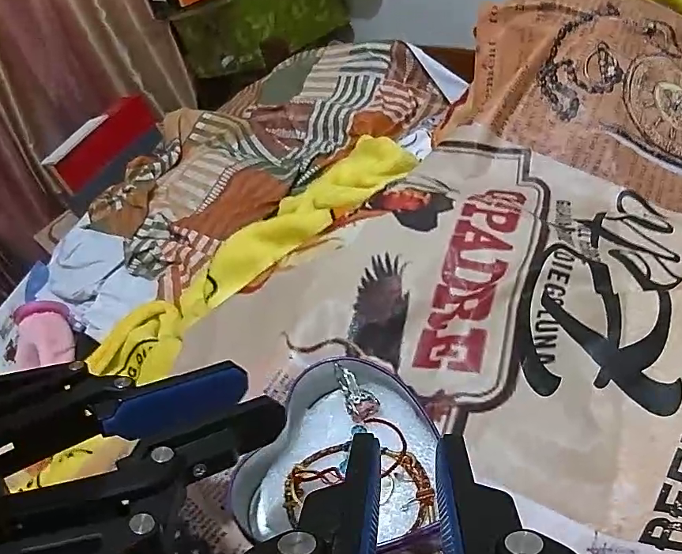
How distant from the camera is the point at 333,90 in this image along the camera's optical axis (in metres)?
0.946

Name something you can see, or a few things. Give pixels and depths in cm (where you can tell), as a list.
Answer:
- purple heart-shaped tin (269, 472): 21.4 cm
- red cord bracelet (392, 441)

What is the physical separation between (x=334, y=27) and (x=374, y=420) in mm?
1651

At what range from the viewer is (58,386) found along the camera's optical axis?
16.1 cm

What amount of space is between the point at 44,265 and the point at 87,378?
2.713 ft

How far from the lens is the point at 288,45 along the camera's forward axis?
1155 mm

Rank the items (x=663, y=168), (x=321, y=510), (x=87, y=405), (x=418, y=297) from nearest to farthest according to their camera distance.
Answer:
(x=321, y=510) < (x=87, y=405) < (x=418, y=297) < (x=663, y=168)

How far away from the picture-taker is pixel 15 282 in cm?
150.2

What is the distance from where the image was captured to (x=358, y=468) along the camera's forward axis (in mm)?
99

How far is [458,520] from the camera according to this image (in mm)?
84

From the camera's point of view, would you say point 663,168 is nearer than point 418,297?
No

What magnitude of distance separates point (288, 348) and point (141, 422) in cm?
11.9

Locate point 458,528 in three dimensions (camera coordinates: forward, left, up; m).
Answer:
(0.082, -0.022, -0.047)

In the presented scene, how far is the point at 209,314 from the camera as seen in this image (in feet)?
1.186

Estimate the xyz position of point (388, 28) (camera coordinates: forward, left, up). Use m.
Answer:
(1.580, -0.144, 0.889)

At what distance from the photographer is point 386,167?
19.93 inches

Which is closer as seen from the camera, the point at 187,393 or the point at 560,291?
the point at 187,393

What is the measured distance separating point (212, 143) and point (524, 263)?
73.3cm
